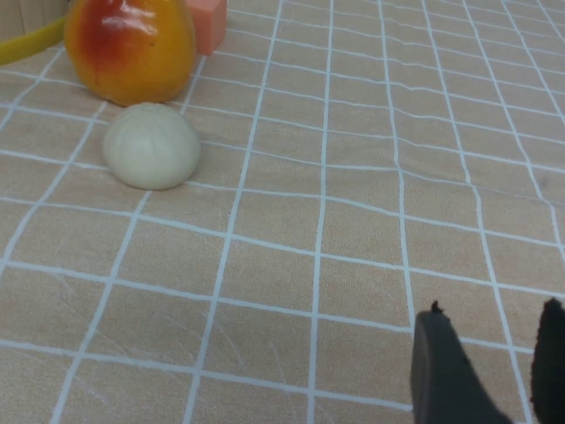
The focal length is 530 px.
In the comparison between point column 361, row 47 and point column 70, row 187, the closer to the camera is point column 70, row 187.
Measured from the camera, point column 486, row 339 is 10.2 inches away.
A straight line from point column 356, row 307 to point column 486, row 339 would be 2.5 inches long.
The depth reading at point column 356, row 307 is 10.3 inches.
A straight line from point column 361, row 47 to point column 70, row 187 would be 11.3 inches long.
